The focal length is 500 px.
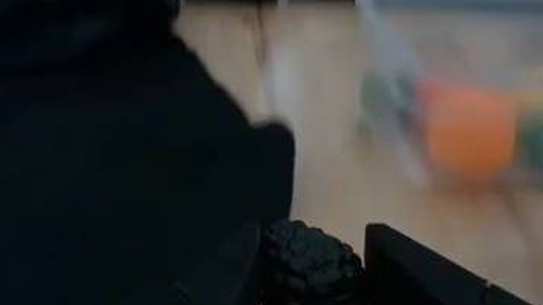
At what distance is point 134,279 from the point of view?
22.9 cm

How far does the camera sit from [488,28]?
1.229 feet

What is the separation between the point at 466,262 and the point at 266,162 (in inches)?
4.80

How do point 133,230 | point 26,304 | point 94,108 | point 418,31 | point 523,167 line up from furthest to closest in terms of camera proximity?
point 418,31
point 94,108
point 523,167
point 133,230
point 26,304

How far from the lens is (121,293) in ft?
0.73

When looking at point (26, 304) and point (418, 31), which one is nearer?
point (26, 304)

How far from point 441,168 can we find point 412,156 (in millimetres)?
19

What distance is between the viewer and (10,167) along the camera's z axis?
285 mm

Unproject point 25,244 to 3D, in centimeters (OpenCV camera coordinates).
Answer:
(-12.0, 4.5, 24.1)

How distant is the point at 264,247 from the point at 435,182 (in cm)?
22.3

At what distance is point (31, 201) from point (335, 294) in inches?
8.66

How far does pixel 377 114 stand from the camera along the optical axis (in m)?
0.33

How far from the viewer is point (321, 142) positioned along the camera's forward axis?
32.9 cm

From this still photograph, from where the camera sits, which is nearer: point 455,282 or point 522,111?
point 455,282

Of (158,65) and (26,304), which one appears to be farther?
(158,65)

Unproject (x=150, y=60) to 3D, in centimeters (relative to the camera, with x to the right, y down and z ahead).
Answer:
(-9.4, -7.1, 39.1)

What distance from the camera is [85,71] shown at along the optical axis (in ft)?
1.22

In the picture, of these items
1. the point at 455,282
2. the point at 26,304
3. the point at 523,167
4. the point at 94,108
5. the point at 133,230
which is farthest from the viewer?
the point at 94,108

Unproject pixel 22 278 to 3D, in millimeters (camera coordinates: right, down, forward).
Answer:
(-114, 58, 225)

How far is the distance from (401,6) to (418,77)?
0.10 m

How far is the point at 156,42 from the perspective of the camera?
1.319 feet

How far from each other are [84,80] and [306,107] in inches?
6.39

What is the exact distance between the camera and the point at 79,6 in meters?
0.42
